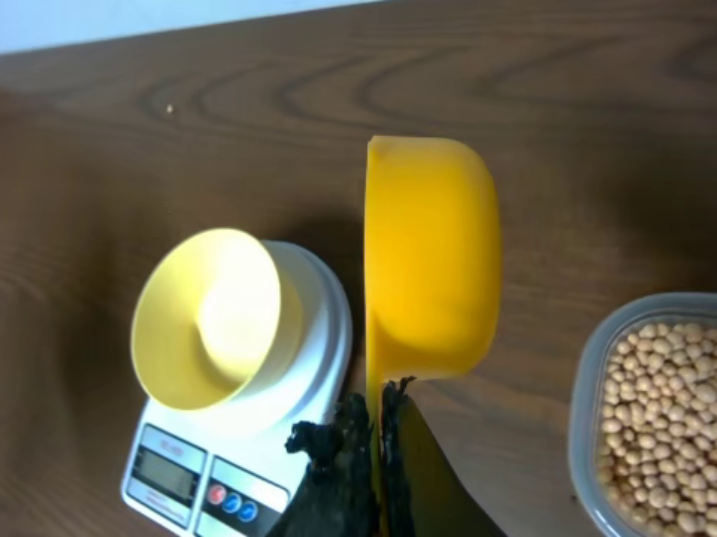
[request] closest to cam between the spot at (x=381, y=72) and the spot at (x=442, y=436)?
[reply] The spot at (x=442, y=436).
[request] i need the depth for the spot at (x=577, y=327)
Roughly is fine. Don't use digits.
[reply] Two hundred ninety-four millimetres.
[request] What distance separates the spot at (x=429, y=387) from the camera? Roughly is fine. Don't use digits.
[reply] Three hundred eighteen millimetres.
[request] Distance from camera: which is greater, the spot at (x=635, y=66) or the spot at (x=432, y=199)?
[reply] The spot at (x=635, y=66).
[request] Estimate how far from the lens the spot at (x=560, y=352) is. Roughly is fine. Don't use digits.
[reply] Two hundred ninety-three millimetres.
